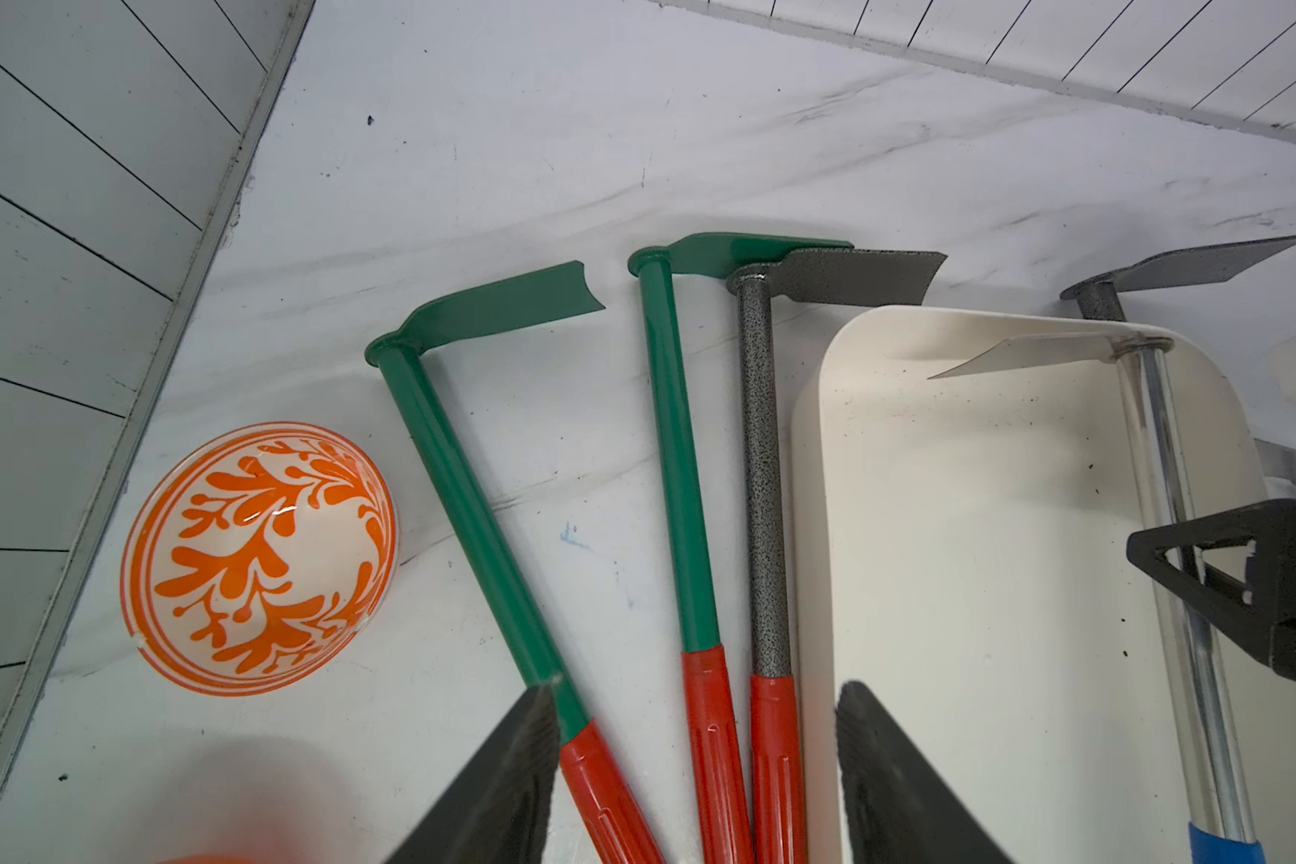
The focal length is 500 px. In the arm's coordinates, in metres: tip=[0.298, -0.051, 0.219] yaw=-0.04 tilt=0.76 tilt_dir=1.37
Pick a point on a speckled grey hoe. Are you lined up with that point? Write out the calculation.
Speckled grey hoe: at (764, 476)
Going straight down, the gripper lands at: (622, 618)
Gap right in the picture ~ 0.082 m
Gap up in the picture ~ 0.075 m
Picture right, in the arm's axes = (cos(yaw), sin(yaw)) = (cos(-0.04), sin(-0.04)) = (0.999, -0.040)
Picture up, in the arm's axes = (-sin(yaw), cos(yaw)) = (0.040, 0.999)
Move = gap right * picture right + gap up * picture up = 0.082 * (0.999, -0.040) + 0.075 * (0.040, 0.999) = (0.085, 0.072) m
New position = tip + move = (0.298, -0.051) + (0.085, 0.072) = (0.383, 0.021) m
Length of the move = sqrt(0.085**2 + 0.072**2) = 0.111 m
Lined up (within 0.02 m)? 0.111 >= 0.02, so no
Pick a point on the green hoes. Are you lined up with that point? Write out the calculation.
Green hoes: at (472, 515)
Going straight down, the gripper lands at: (622, 618)
Gap right in the picture ~ -0.084 m
Gap up in the picture ~ 0.053 m
Picture right, in the arm's axes = (cos(yaw), sin(yaw)) = (cos(-0.04), sin(-0.04)) = (0.999, -0.040)
Picture up, in the arm's axes = (-sin(yaw), cos(yaw)) = (0.040, 0.999)
Move = gap right * picture right + gap up * picture up = -0.084 * (0.999, -0.040) + 0.053 * (0.040, 0.999) = (-0.082, 0.056) m
New position = tip + move = (0.298, -0.051) + (-0.082, 0.056) = (0.216, 0.005) m
Length of the move = sqrt((-0.082)**2 + 0.056**2) = 0.099 m
Lined up (within 0.02 m)? 0.099 >= 0.02, so no
